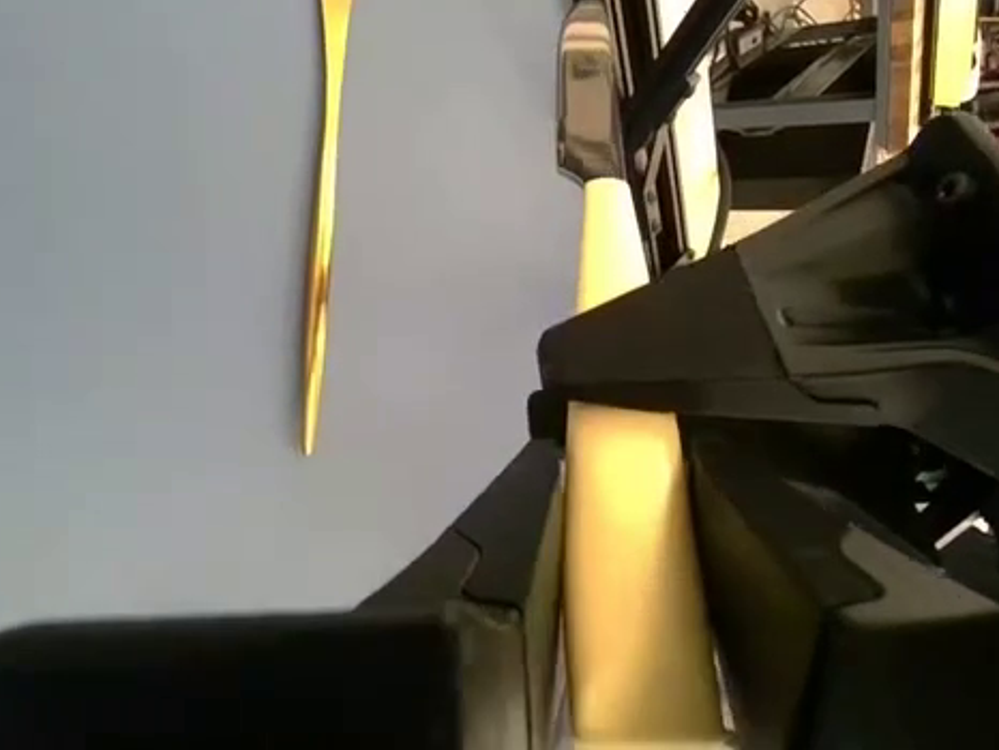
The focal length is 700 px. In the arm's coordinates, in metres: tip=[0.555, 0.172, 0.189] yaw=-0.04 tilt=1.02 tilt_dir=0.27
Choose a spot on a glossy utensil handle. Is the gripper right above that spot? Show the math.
Glossy utensil handle: pixel (642, 671)
Going straight down, the gripper lands at: (62, 388)
Error right in the image ≈ -0.024 m (as if seen from straight overhead; perspective puts the point's pixel right of the landing spot)
Error up in the image ≈ -0.015 m
Image right, in the arm's axes = (cos(yaw), sin(yaw)) = (cos(-0.04), sin(-0.04)) = (0.999, -0.040)
Image up, in the arm's axes = (-sin(yaw), cos(yaw)) = (0.040, 0.999)
Move = error right · image right + error up · image up = -0.024 · (0.999, -0.040) + (-0.015) · (0.040, 0.999) = (-0.025, -0.014) m
Target = tip + move = (0.555, 0.172) + (-0.025, -0.014) = (0.530, 0.158) m
Distance to move = √((-0.025)² + (-0.014)²) = 0.029 m
Lined up (within 0.02 m)? 0.029 ≥ 0.02, so no
